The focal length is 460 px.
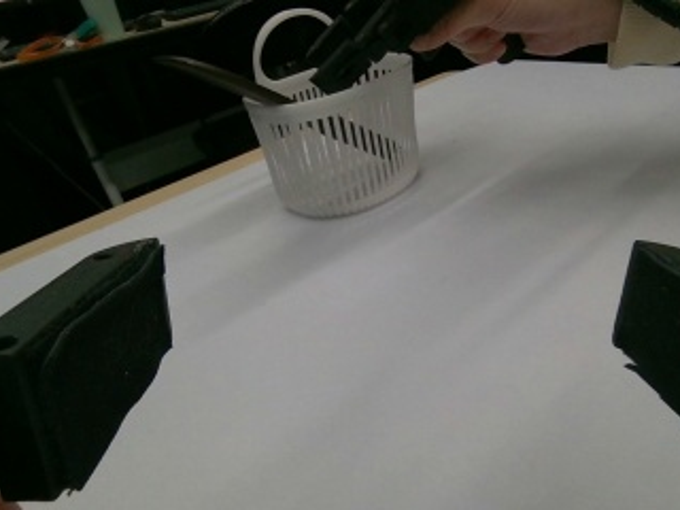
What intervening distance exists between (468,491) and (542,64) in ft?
2.095

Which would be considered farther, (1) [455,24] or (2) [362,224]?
(2) [362,224]

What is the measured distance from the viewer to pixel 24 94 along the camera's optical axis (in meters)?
1.449

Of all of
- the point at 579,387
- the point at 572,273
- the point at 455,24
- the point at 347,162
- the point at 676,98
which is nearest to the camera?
the point at 579,387

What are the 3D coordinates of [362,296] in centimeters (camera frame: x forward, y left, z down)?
(27.6, -1.4, 2.5)

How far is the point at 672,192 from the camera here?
1.012 feet

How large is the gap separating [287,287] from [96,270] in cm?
22.3

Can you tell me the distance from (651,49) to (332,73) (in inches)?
8.33

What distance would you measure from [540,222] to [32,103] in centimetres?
165.6

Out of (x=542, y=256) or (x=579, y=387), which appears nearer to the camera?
(x=579, y=387)

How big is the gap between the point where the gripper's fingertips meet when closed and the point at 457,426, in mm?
112

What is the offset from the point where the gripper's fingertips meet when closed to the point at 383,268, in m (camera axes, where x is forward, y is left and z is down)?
(0.185, -0.014, 0.007)

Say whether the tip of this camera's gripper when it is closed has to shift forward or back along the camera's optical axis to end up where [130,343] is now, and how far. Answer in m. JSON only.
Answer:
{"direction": "back", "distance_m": 0.034}

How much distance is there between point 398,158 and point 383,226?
5.9 centimetres

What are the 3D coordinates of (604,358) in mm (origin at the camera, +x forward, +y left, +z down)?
(205, -121, 47)

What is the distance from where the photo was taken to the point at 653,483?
157mm

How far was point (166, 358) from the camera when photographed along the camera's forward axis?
0.863 feet

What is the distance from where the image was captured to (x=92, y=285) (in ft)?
0.236

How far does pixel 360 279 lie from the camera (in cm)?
29.1

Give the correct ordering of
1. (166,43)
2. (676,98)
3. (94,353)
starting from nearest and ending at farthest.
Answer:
(94,353) → (676,98) → (166,43)

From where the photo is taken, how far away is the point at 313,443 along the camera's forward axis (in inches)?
7.80

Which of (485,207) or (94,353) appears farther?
(485,207)

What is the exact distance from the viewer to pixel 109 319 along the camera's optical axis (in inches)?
2.84

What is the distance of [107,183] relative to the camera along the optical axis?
61.01 inches

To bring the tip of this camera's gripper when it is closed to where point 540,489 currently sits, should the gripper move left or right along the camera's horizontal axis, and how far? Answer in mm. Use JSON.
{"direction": "right", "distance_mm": 58}

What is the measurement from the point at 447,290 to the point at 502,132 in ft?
0.839

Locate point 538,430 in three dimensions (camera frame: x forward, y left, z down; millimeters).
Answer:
(182, -80, 71)
